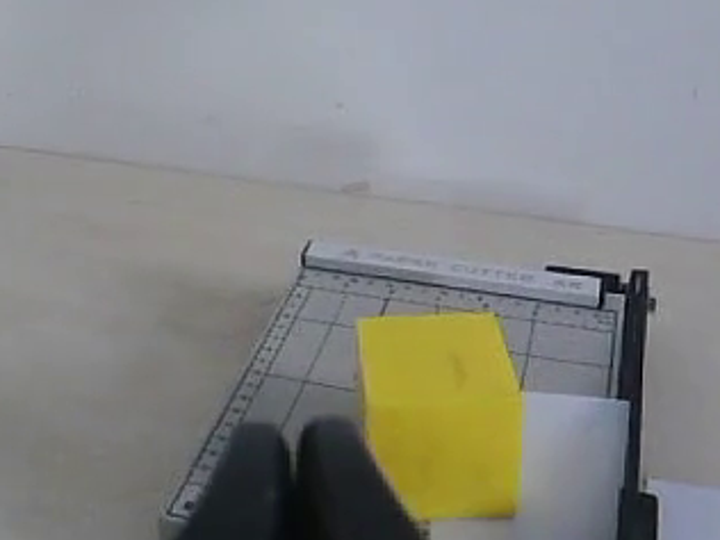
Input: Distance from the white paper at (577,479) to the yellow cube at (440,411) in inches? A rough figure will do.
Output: 3 inches
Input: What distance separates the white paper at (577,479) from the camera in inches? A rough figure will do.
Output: 19 inches
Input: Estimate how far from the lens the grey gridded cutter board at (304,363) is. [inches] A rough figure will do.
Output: 22 inches
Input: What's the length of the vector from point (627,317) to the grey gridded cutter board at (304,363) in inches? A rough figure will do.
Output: 7 inches
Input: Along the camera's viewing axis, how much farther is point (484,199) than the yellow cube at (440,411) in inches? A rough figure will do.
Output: 13 inches
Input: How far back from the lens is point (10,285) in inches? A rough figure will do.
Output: 27 inches
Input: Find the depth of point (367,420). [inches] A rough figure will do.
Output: 17 inches
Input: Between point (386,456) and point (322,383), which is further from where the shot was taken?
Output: point (322,383)
